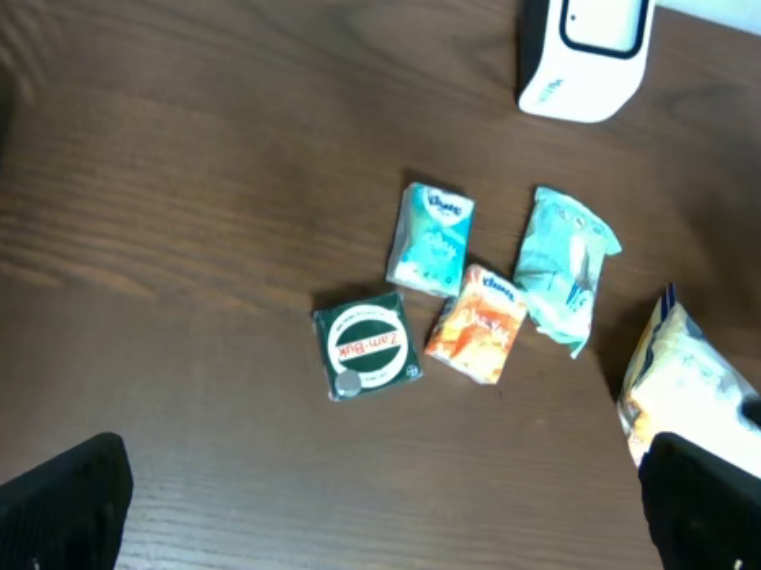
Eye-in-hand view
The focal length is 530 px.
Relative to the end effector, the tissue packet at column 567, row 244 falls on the right.
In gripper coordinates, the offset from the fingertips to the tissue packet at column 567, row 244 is 139 millimeters right, 81 millimeters down and 299 millimeters forward.
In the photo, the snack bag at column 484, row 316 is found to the right of the gripper.
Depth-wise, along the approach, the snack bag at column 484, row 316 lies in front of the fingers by 256 millimeters.
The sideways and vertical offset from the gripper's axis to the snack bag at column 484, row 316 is 72 millimeters right and 118 millimeters down.
